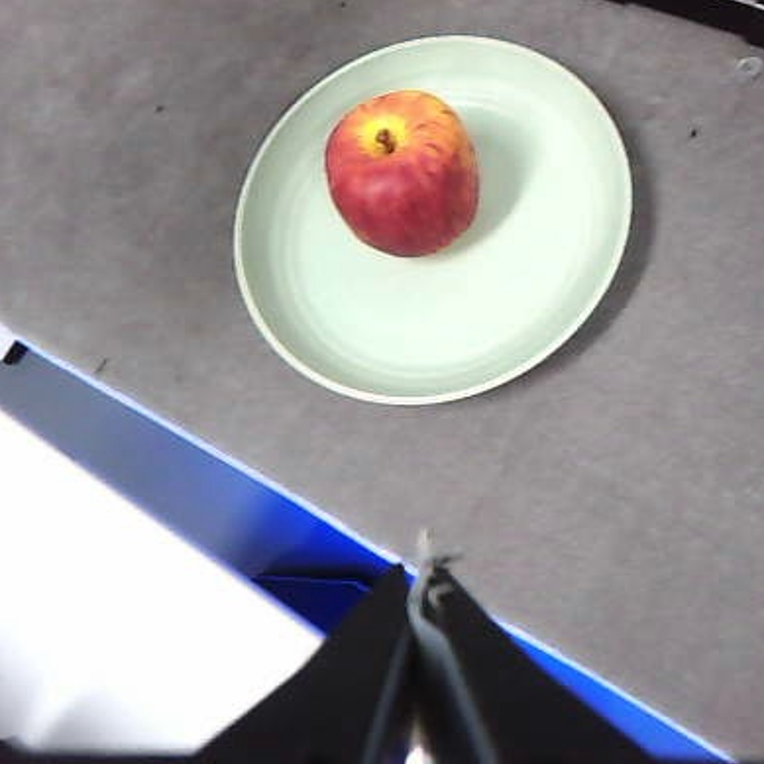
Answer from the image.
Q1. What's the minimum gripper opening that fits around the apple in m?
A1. About 0.069 m.

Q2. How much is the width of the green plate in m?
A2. About 0.199 m.

